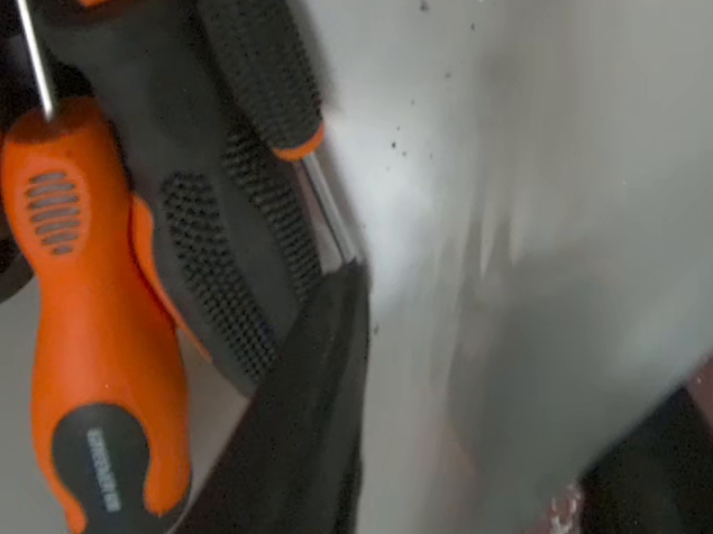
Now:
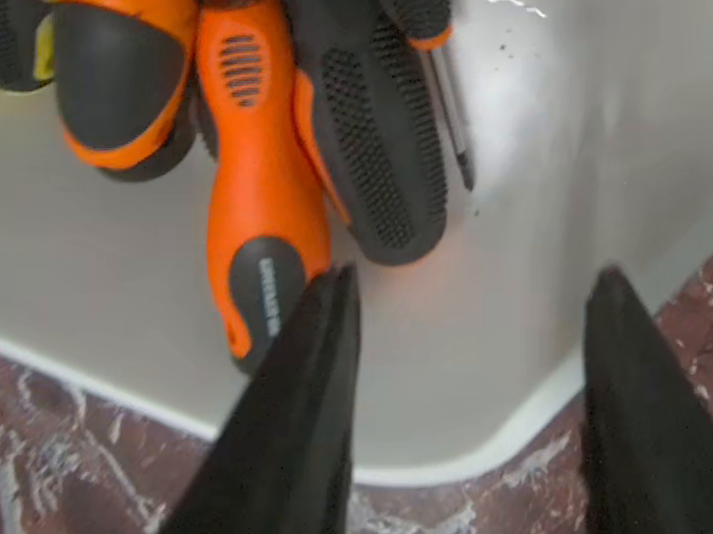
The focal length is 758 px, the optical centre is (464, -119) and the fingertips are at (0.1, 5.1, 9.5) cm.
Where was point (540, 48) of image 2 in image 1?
[434, 147]
